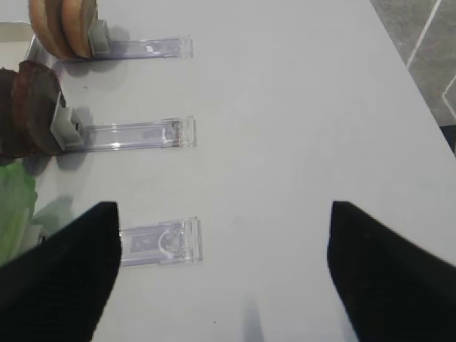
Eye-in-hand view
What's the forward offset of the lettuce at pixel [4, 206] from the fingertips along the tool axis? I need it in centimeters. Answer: 13.6
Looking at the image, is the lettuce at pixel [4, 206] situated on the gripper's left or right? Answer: left
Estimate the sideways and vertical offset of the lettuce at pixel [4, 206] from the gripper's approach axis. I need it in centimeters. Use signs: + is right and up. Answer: (-16.2, -7.2)
